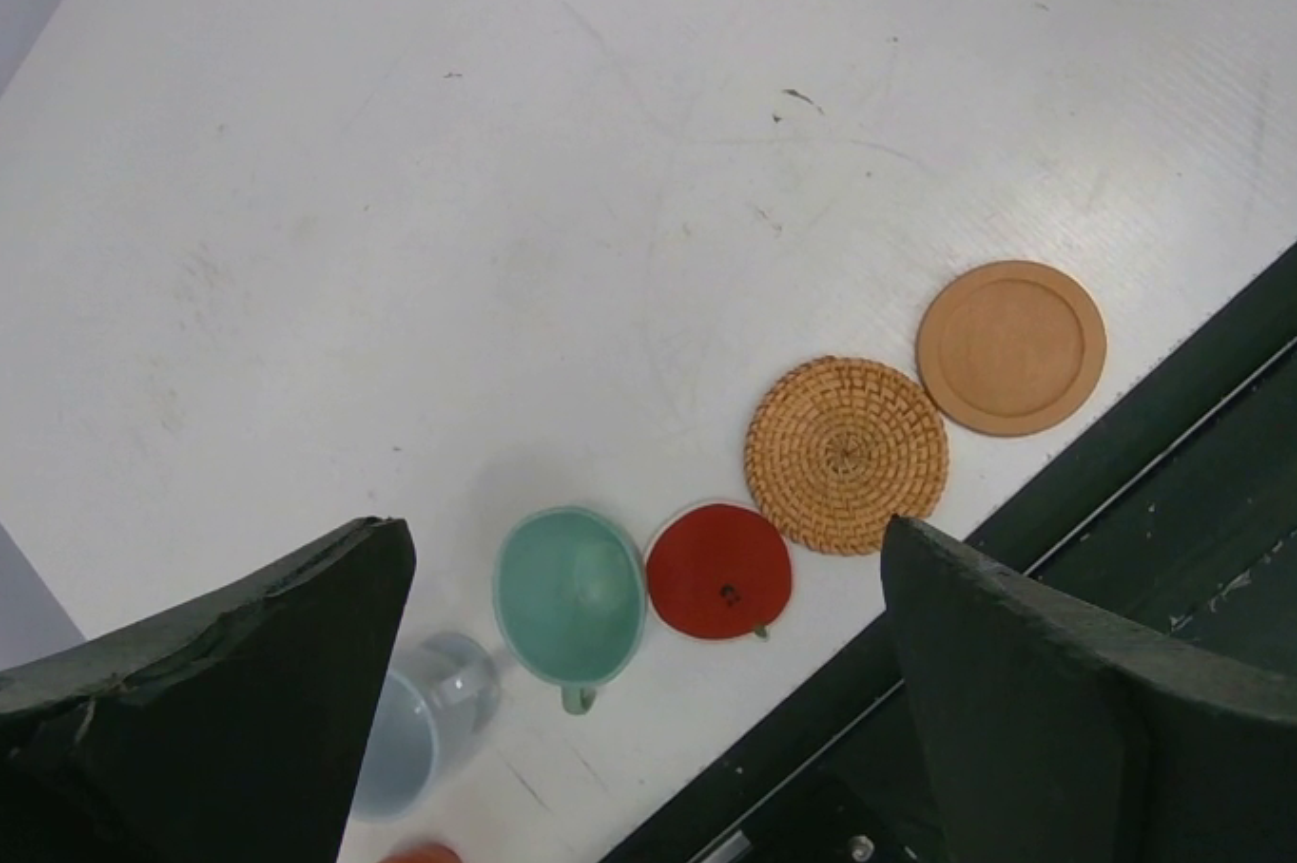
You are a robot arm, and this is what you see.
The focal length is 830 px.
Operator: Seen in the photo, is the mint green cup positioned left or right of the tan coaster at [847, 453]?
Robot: left
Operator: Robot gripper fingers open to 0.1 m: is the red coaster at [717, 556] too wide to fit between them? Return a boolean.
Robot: false
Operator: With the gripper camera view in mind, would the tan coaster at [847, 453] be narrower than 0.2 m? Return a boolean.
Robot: true
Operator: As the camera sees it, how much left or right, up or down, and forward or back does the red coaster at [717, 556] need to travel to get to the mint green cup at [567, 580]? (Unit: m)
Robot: left 0.087, then down 0.017, then forward 0.014
